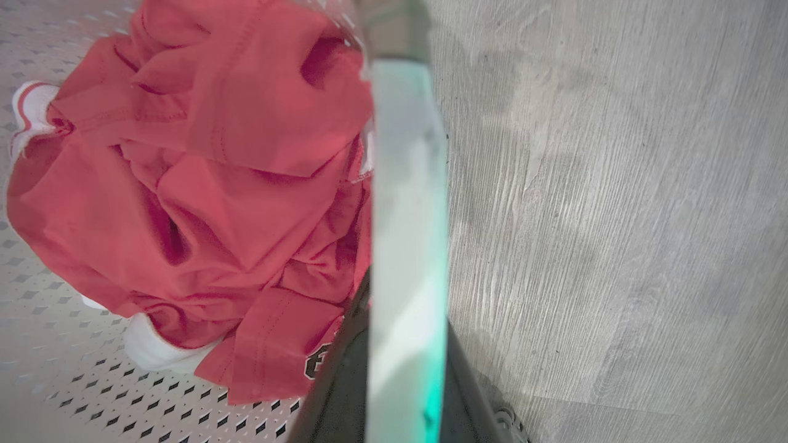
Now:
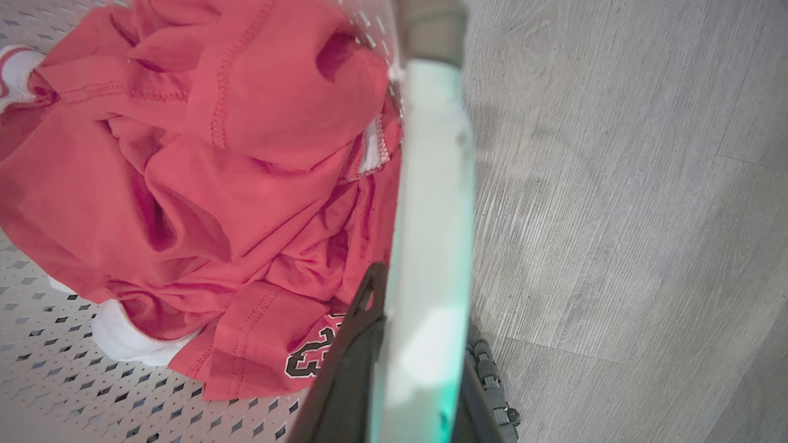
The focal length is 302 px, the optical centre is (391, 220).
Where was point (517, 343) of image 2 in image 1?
[547, 402]
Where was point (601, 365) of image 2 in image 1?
[651, 419]
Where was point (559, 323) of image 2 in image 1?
[597, 378]
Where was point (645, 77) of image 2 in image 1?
[692, 61]
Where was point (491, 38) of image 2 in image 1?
[474, 41]
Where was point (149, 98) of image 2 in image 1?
moved
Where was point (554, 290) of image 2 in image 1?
[588, 341]
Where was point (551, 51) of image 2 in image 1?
[558, 46]
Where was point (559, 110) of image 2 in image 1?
[575, 123]
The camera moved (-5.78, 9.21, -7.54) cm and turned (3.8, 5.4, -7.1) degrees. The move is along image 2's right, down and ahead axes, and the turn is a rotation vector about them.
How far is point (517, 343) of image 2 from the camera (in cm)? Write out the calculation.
Same point in image 1: (547, 402)
Lens distortion: small
Without the rotation = (547, 402) rotated by (-3.8, -5.4, 7.1) degrees = (494, 439)
Parallax in y = 439 - 343 = 96 px
Pixels from centre = 439 - 220 = 219 px
Depth = (focal length * move down - pixels from centre * move ahead) / parallax = (302 * 9.21 - 219 * (-7.54)) / 96 = (2781.42 - (-1651.26)) / 96 = 4432.68 / 96 = 46.2 cm
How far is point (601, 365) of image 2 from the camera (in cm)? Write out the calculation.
Same point in image 1: (651, 419)
Lens distortion: too large to triangulate
Depth: about 44.3 cm
